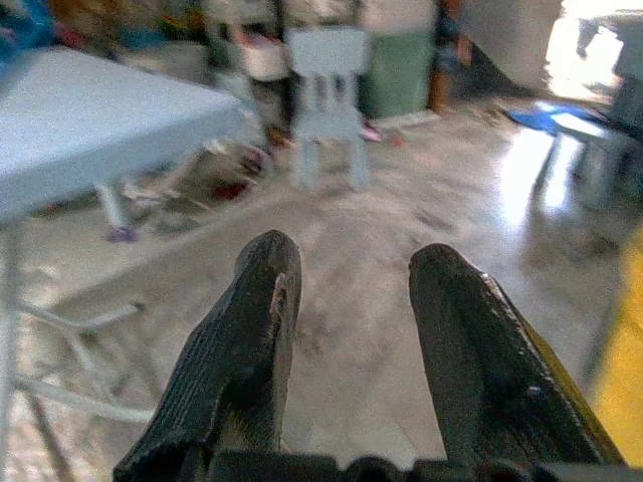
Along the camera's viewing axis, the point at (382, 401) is 905 millimeters out.
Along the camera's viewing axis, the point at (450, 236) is 1415 millimeters out.
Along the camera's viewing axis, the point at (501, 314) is 69 millimeters out.
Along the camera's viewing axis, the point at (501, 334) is 65 millimeters out.
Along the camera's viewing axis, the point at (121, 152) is 397 millimeters out.
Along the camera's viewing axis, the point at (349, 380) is 949 millimeters out.
